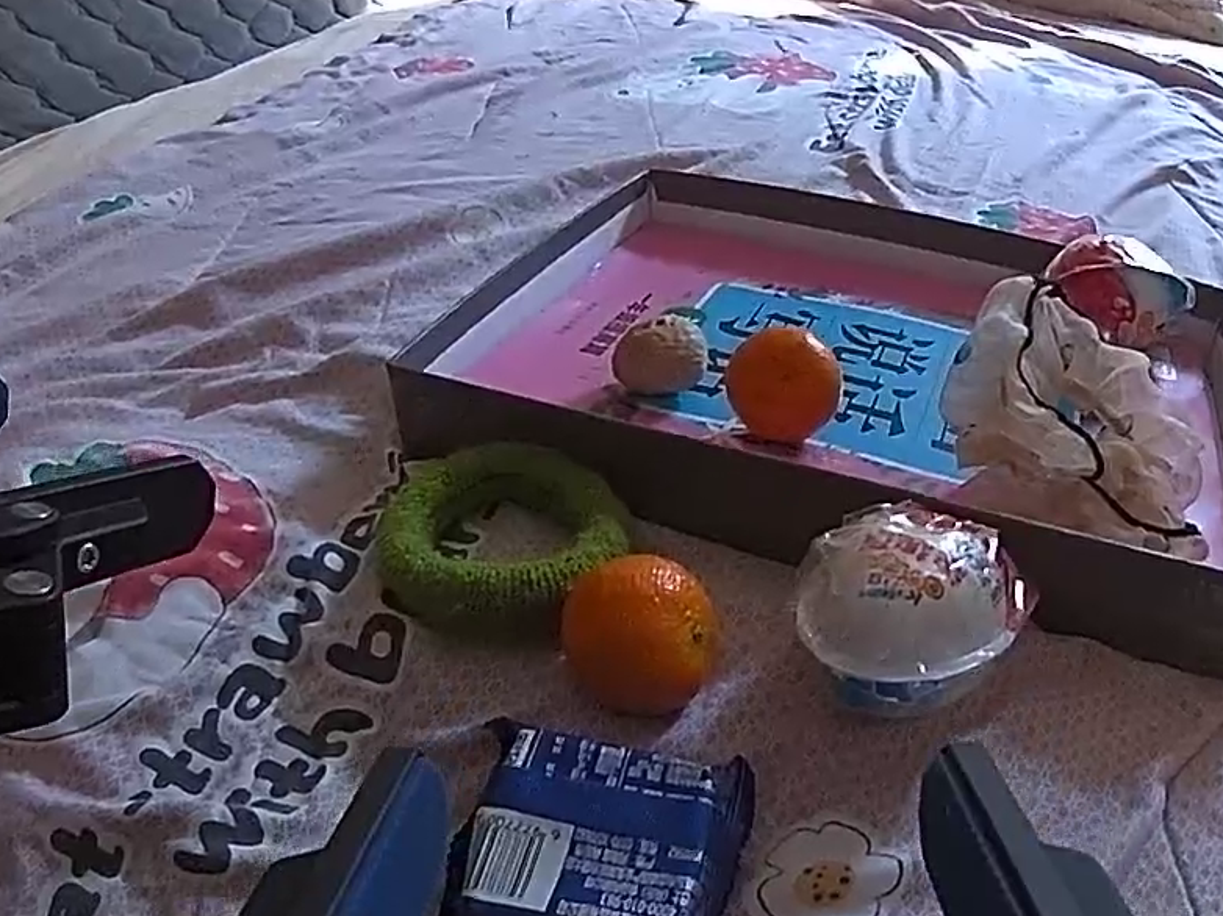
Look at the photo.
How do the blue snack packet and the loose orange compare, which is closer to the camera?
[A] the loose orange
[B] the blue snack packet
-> B
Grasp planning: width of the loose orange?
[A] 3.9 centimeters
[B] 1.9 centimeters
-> A
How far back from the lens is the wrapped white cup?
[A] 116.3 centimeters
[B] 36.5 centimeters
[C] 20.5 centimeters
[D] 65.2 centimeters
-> C
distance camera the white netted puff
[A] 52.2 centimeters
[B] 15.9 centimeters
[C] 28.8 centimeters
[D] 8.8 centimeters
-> C
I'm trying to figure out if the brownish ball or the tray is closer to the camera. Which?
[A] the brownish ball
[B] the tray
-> B
